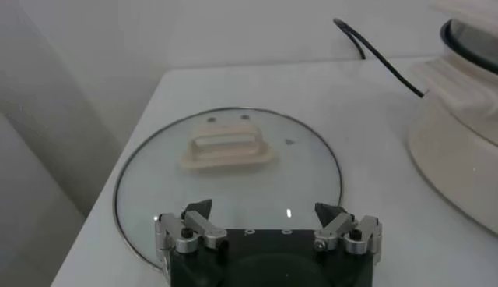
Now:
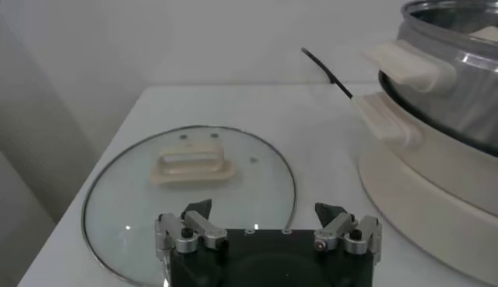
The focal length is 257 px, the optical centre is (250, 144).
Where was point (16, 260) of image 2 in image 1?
[49, 251]
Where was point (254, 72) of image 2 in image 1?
[279, 51]
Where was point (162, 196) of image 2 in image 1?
[195, 183]
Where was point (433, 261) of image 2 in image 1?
out of view
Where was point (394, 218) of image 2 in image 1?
[463, 202]
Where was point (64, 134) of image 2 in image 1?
[86, 124]
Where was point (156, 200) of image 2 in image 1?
[189, 188]
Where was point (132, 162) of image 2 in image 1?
[160, 148]
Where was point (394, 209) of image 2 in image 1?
[463, 191]
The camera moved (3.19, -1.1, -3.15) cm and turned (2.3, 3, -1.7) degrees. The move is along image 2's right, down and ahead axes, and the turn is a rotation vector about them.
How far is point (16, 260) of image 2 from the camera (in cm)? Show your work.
Match in image 1: (49, 251)
Lens distortion: small
With the camera's turn undone = (49, 251) rotated by (-2.3, -3, 1.7) degrees = (19, 262)
Parallax in x = 19 − 16 = 3 px, too small to triangulate
Depth by eye ≈ 55.5 cm
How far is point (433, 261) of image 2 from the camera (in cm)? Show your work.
Match in image 1: out of view, so can't triangulate
Depth by eye ≈ 27.8 cm
